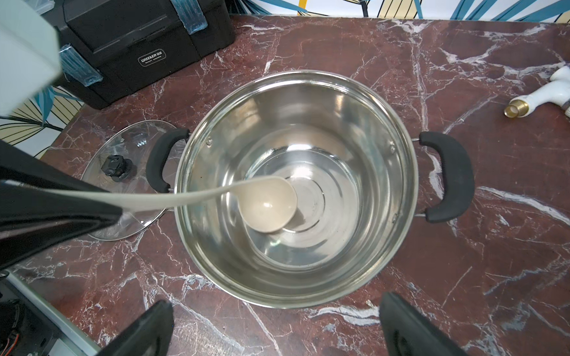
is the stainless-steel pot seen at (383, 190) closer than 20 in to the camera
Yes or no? yes
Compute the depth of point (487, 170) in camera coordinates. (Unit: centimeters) The camera is 31.6 cm from point (487, 170).
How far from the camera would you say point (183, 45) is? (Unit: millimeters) 484 mm, roughly.
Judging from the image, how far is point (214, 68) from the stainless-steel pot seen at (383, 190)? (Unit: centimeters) About 45.7 cm, straight-line.
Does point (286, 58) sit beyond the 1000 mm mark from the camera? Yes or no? no
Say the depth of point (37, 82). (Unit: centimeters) I'd say 7.1 cm.
